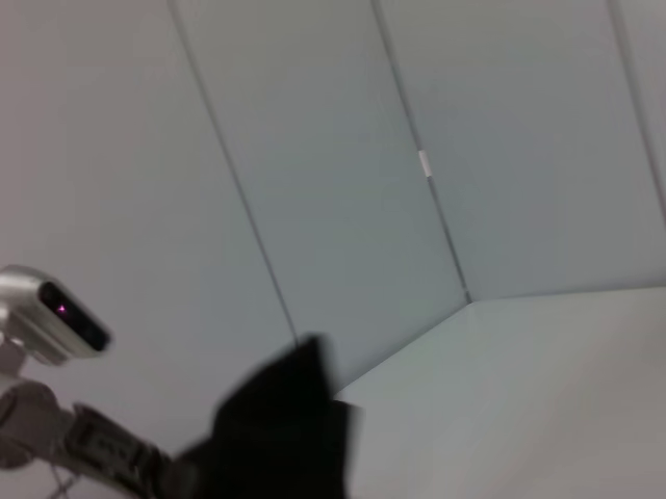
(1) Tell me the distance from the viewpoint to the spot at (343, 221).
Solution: 109.5 centimetres
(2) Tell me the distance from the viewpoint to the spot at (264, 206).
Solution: 100.9 centimetres
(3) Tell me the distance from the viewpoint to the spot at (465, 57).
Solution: 106.2 centimetres
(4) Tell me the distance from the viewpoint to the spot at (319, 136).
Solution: 107.1 centimetres
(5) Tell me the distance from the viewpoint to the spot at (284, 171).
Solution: 103.2 centimetres
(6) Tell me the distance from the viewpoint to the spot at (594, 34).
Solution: 90.6 centimetres
